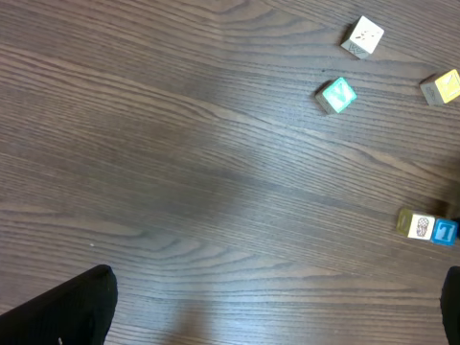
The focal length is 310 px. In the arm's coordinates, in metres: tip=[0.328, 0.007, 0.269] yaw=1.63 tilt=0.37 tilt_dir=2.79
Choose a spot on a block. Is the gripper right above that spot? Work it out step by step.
Block: pixel (363, 36)
Going straight down, the gripper lands at: (237, 174)
Error right in the picture ≈ 0.136 m
Error up in the picture ≈ 0.153 m
Picture right, in the arm's axes = (cos(yaw), sin(yaw)) = (cos(1.63), sin(1.63)) = (-0.059, 0.998)
Picture up, in the arm's axes = (-sin(yaw), cos(yaw)) = (-0.998, -0.059)
Move = error right * picture right + error up * picture up = 0.136 * (-0.059, 0.998) + 0.153 * (-0.998, -0.059) = (-0.161, 0.127) m
Goal = tip + move = (0.328, 0.007) + (-0.161, 0.127) = (0.167, 0.134) m
Distance to move = sqrt((-0.161)^2 + 0.127^2) = 0.205 m
Lined up (within 0.02 m)? 0.205 >= 0.02, so no
